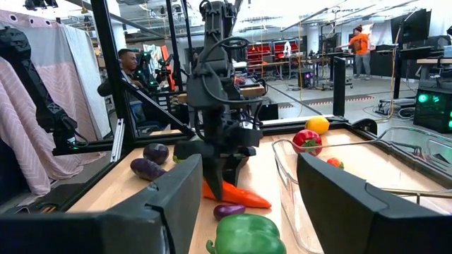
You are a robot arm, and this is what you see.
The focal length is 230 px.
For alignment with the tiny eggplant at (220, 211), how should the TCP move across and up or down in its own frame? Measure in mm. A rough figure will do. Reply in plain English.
Slide 19 mm left and 207 mm down.

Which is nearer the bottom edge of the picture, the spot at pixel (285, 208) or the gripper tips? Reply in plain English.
The spot at pixel (285, 208) is nearer the bottom of the picture than the gripper tips.

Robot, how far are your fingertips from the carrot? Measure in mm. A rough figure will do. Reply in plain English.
roughly 318 mm

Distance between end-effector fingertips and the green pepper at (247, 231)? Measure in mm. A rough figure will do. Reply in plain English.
About 168 mm straight-line.

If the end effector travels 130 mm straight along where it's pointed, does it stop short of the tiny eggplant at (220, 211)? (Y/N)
Y

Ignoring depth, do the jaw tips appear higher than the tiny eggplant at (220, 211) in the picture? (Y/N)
Y.

